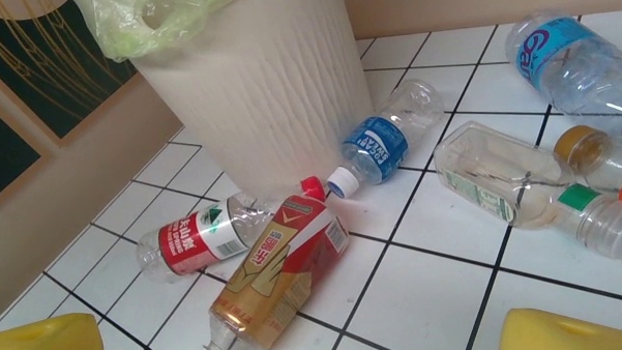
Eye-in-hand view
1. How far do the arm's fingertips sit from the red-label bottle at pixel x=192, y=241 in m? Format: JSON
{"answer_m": 0.370}
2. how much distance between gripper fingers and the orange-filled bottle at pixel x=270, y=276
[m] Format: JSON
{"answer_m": 0.269}
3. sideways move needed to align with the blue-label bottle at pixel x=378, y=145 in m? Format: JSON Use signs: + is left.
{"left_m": -0.089}
